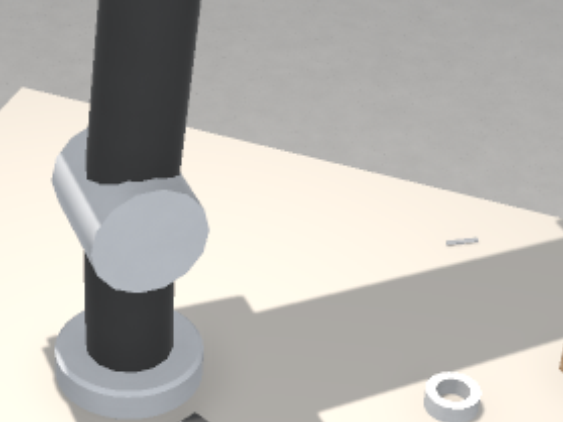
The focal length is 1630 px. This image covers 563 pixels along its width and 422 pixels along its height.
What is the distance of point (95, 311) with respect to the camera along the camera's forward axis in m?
1.452

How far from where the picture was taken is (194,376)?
1496mm

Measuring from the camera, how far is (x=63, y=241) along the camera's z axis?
5.554ft

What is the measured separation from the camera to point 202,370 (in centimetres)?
153.2

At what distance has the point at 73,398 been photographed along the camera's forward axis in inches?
58.46

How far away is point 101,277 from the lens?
4.520ft
